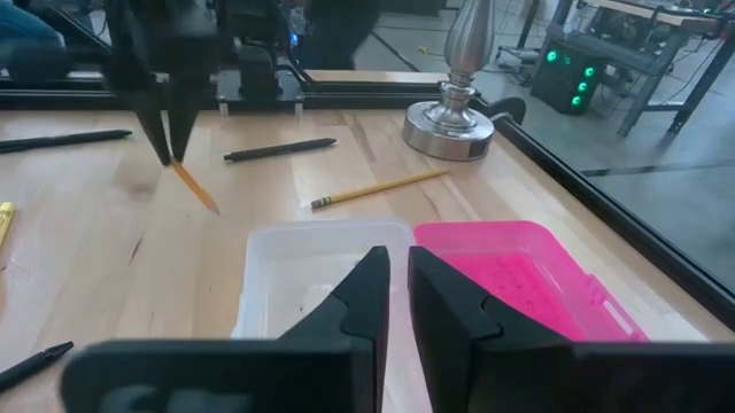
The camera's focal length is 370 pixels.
(1) Which of the two, the surface at [606, 147] or the surface at [70, 280], is further from the camera?
Solution: the surface at [606, 147]
(2) I need the actual distance from the surface at [659, 274] to the surface at [366, 277], not the on-screen one. (Unit: cm)
Solution: 40.4 centimetres
(3) Compute the depth of the surface at [673, 297] in camera coordinates. (Unit: cm)
Solution: 33.8 centimetres
(4) 20 centimetres — is the surface at [247, 168] closer than that to the camera? Answer yes or no.
Solution: no
(5) How far is the surface at [594, 139] to the surface at [247, 168]? (Unit: cm)
Solution: 310.4 centimetres
(6) From where this photo was taken, how far away is the surface at [594, 139]? (Unit: cm)
Solution: 285.4 centimetres
(7) Hey, which is nearer the camera, the surface at [659, 274] or the surface at [366, 277]?
Solution: the surface at [366, 277]
